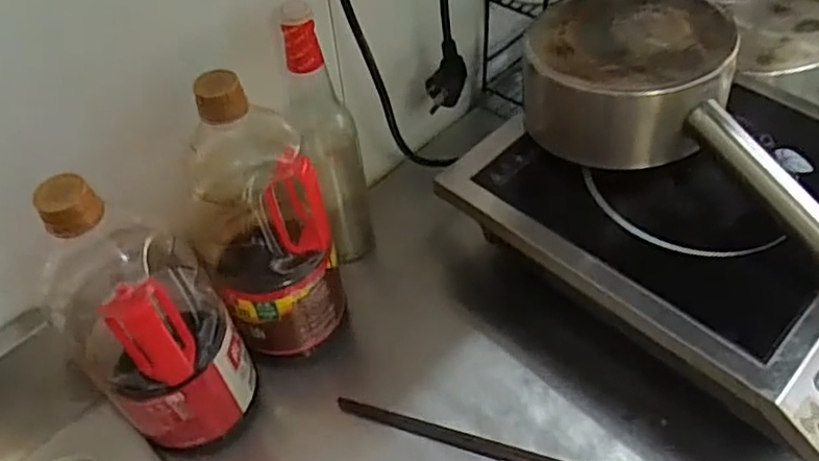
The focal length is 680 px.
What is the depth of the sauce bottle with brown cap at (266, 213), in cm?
57.2
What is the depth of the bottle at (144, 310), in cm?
52.4
